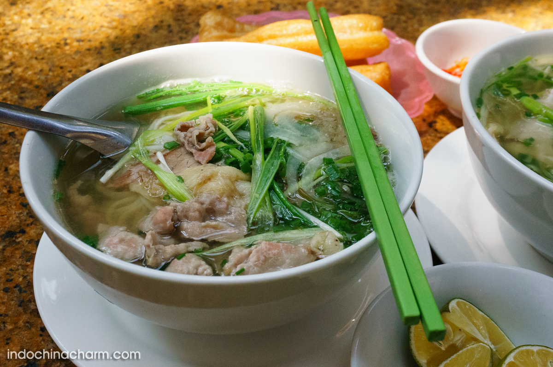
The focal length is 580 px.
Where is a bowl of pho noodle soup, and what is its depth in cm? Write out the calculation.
Pixel: (216, 186)
Edges: (26, 192), (418, 178)
Apparent size = sqrt((418 - 26)^2 + (192 - 178)^2) = 392 px
Actual size ≈ 19.8 cm
Distance = focal length * actual size / apparent size = 580 * 19.8 / 392 = 29.3 cm
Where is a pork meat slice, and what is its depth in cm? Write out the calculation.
Pixel: (267, 257)
Edges: (225, 264), (312, 253)
Apparent size = sqrt((312 - 225)^2 + (264 - 253)^2) = 88 px
Actual size ≈ 3.9 cm
Distance = focal length * actual size / apparent size = 580 * 3.9 / 88 = 25.7 cm
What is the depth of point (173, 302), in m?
0.226
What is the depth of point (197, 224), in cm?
27.5
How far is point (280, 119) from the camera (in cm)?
34.9
